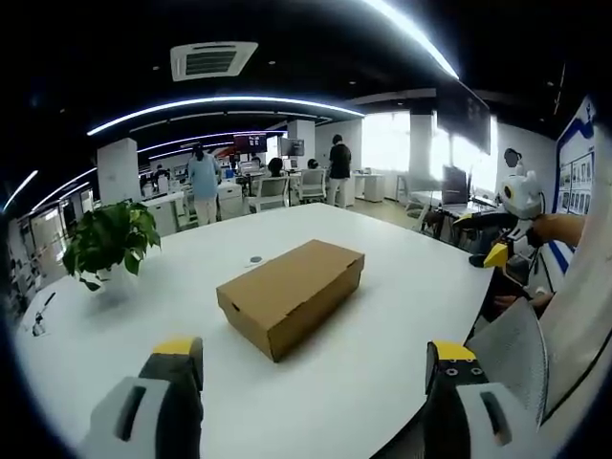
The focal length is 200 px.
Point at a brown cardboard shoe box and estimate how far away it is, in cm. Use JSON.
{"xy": [277, 303], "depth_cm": 31.4}
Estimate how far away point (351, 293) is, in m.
0.475
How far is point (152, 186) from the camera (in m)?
3.836
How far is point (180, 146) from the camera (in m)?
4.731
